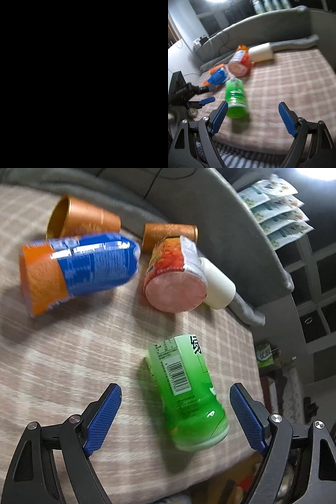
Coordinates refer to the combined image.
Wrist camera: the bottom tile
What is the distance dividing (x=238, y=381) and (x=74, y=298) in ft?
1.101

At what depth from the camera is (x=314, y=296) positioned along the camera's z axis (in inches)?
49.34

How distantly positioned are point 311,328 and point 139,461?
2192 mm

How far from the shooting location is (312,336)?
1413 millimetres

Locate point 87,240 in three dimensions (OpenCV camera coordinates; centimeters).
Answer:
(-7.2, -8.5, 11.5)

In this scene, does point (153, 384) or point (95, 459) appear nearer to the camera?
point (95, 459)

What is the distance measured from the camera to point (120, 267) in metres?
0.144

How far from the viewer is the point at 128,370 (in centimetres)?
17.0

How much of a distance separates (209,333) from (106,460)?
0.269m

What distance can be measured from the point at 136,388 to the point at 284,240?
641 mm

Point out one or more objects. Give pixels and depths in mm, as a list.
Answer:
- checked cloth (45, 364): 113 mm
- white cup (217, 286): 278 mm
- green cup (187, 390): 146 mm

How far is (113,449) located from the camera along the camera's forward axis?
0.122 metres

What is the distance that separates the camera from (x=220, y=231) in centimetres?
29.2

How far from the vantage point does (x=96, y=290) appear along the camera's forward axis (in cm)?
15.0

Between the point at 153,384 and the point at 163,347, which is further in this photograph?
the point at 153,384

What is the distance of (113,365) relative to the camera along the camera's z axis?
160 mm

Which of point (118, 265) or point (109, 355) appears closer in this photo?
point (118, 265)

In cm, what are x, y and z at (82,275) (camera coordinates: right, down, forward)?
(-7.1, -5.0, 11.8)
